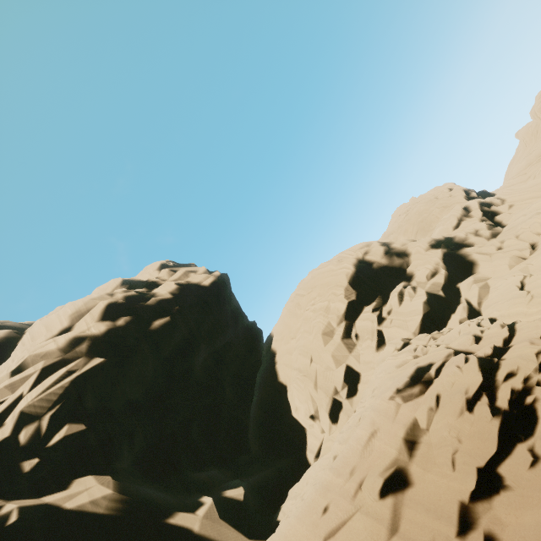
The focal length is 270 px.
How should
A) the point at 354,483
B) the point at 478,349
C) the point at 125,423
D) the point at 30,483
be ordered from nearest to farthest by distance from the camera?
the point at 354,483, the point at 478,349, the point at 30,483, the point at 125,423

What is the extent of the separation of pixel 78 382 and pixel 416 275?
26.4 meters

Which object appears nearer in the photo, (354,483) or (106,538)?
(354,483)

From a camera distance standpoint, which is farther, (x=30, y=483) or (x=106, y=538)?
(x=30, y=483)

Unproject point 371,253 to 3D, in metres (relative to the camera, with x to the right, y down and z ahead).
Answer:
(9.35, -1.60, 25.03)

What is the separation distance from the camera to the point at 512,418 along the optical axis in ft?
27.6

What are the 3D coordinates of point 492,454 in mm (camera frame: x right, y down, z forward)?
(6460, 5353, 7875)

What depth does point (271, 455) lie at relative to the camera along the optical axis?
18.7 m

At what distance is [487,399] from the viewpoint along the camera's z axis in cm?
890

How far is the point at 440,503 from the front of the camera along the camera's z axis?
24.9 ft

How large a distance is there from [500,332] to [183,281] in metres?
32.9

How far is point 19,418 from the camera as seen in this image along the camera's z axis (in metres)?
16.9

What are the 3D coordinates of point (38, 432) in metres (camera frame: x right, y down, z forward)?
(-14.03, 9.79, 16.36)

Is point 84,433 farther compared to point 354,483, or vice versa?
point 84,433

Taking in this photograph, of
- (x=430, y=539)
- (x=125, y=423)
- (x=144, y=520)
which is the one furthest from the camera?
(x=125, y=423)

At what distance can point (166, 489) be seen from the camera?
15797 mm

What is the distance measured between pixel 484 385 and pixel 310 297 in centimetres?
1412

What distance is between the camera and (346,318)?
18766 mm

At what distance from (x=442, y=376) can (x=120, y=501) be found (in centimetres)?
1588

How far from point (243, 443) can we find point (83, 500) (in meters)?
11.3

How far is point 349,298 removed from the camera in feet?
62.9

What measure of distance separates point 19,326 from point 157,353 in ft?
84.0

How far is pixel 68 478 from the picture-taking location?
14797mm
